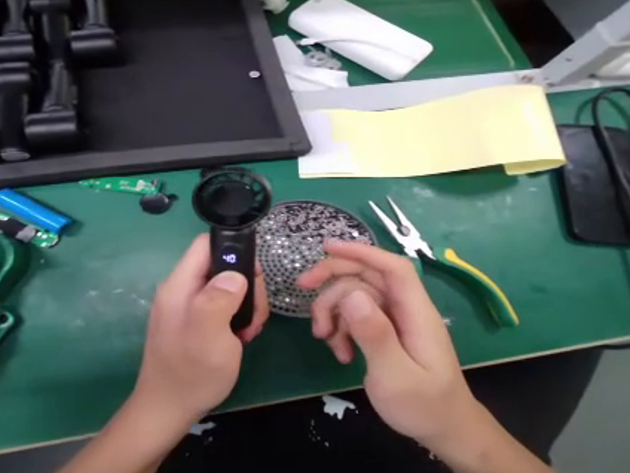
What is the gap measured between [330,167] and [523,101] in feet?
0.615

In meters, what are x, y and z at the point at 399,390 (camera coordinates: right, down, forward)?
(0.043, 0.106, 0.280)

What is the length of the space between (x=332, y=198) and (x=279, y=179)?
53 millimetres

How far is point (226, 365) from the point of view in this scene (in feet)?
0.851

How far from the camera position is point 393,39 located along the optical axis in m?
0.448

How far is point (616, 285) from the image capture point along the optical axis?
450mm

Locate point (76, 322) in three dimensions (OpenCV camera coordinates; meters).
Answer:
(-0.187, 0.087, 0.367)

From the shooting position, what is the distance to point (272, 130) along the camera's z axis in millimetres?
401

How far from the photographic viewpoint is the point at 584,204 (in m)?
0.453

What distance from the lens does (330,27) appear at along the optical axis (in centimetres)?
44.7

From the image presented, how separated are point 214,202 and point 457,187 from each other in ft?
0.889

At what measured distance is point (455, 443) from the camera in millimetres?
298

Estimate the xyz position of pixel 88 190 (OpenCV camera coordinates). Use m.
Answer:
(-0.195, -0.052, 0.377)

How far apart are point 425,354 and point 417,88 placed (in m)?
0.345

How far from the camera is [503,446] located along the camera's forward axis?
0.310 meters

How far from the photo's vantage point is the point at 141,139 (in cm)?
37.4

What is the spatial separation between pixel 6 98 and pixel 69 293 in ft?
0.732
